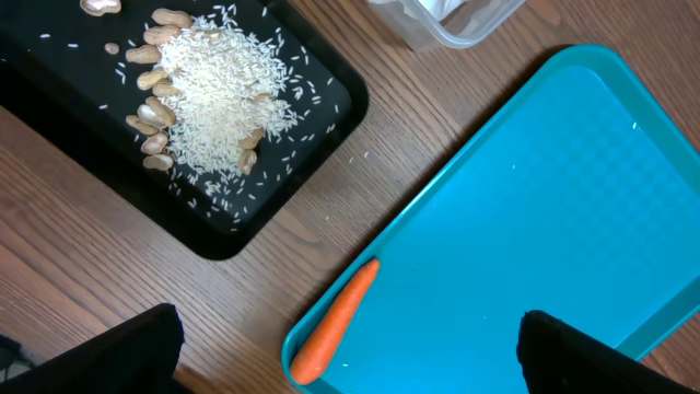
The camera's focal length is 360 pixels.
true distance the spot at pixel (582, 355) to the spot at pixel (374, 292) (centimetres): 28
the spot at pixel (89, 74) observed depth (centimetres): 28
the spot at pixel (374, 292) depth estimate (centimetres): 34
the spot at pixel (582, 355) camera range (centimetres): 7
